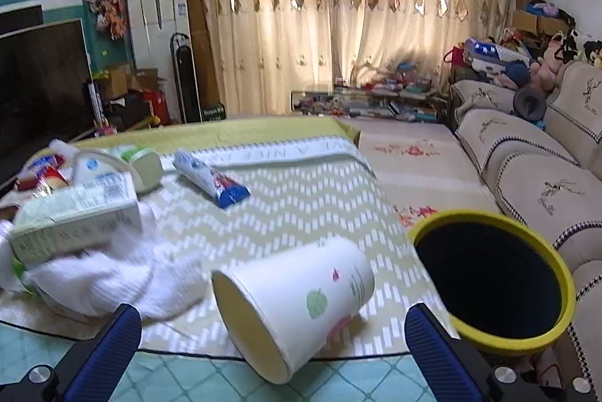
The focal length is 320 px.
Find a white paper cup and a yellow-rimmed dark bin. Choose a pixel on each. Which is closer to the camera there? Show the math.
White paper cup: at (291, 302), depth ≈ 16.5 cm
Yellow-rimmed dark bin: at (490, 281), depth ≈ 39.2 cm
Compare the depths: 16.5 < 39.2
Closer to the camera: white paper cup
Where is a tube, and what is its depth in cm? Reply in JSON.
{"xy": [213, 183], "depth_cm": 37.0}
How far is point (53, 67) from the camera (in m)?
1.563
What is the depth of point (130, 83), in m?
2.129
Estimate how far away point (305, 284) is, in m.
0.176
